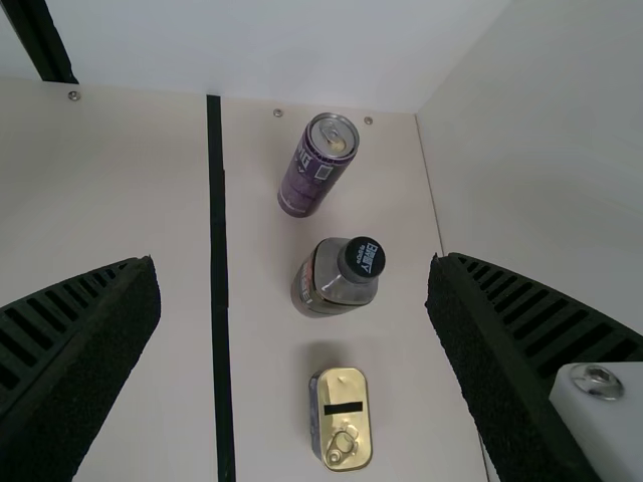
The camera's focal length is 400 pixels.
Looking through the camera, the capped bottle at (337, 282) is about 36.0 centimeters away.
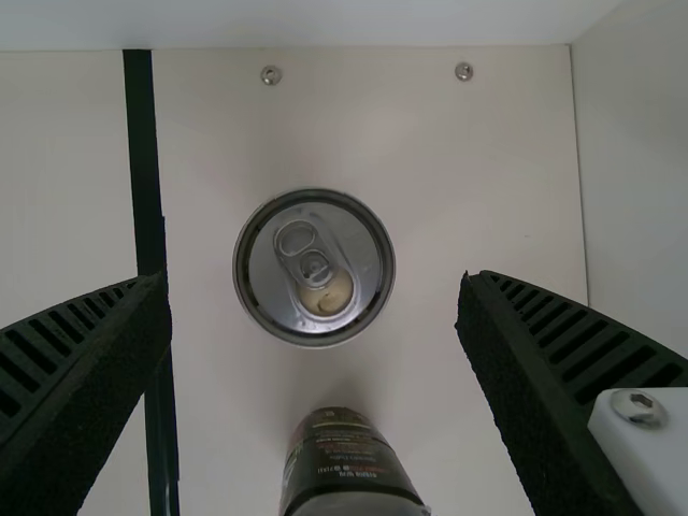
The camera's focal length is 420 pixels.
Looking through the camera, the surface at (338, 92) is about 29.7 centimeters away.
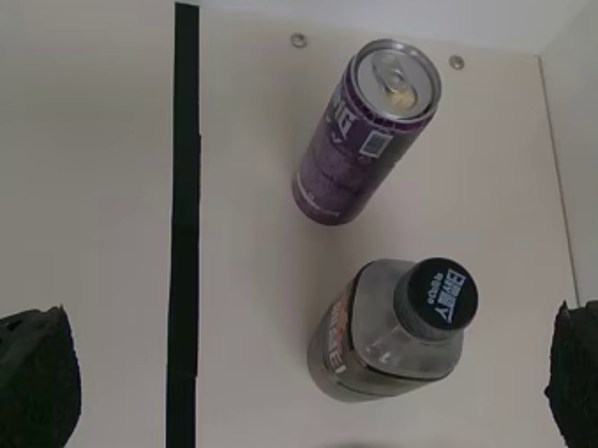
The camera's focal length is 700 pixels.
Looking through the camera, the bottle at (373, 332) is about 36.0 centimeters away.
